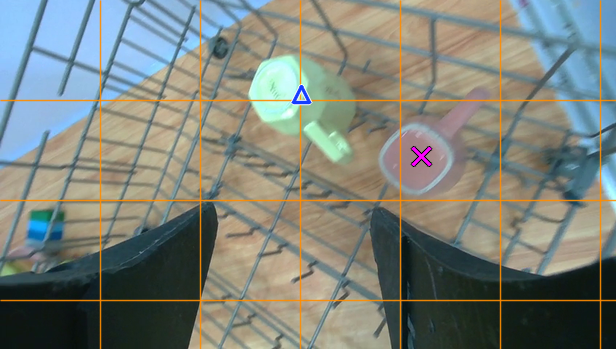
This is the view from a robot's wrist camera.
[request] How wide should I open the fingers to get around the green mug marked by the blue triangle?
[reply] 7.0 cm.
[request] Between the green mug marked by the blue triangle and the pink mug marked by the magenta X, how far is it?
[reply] 11.4 cm.
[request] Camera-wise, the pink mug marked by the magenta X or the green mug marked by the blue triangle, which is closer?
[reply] The pink mug.
